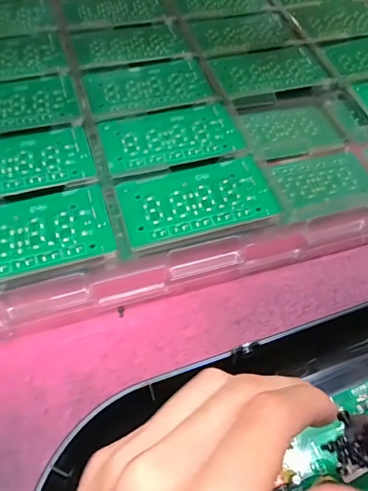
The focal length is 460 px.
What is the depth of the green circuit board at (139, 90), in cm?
40.6
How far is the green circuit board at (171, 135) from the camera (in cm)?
36.6
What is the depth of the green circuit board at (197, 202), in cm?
32.9
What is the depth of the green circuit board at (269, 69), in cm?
43.8
